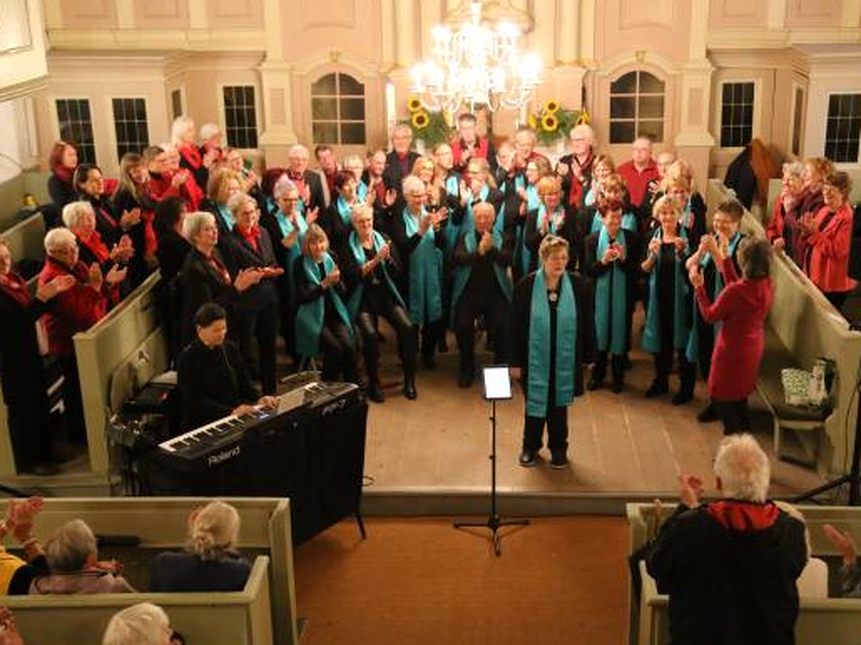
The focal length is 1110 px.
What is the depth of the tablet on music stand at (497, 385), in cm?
602.3
